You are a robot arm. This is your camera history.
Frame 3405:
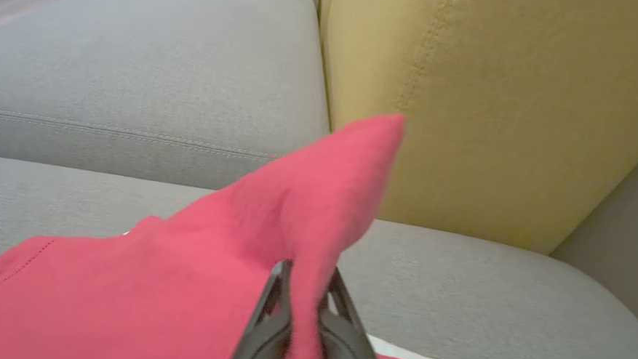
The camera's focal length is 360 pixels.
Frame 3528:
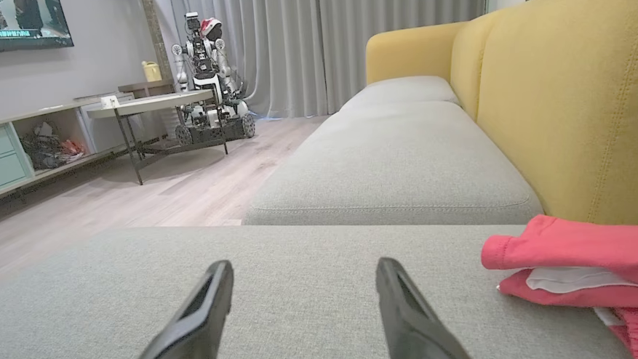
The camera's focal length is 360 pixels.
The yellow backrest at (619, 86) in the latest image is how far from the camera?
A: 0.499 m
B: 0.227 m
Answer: A
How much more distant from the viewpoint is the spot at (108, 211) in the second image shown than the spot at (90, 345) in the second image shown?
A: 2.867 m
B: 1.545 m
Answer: B
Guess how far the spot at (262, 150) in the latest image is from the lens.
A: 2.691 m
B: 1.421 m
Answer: A
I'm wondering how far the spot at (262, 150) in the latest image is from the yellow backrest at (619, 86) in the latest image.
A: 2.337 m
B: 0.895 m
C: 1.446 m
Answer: A
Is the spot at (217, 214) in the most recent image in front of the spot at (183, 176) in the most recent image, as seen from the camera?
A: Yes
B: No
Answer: A
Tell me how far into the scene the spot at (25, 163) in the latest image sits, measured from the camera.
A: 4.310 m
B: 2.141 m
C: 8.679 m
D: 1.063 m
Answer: B
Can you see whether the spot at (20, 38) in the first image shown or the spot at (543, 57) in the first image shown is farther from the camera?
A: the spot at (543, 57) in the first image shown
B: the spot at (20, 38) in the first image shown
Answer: B
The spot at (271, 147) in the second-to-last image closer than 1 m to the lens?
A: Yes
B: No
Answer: A
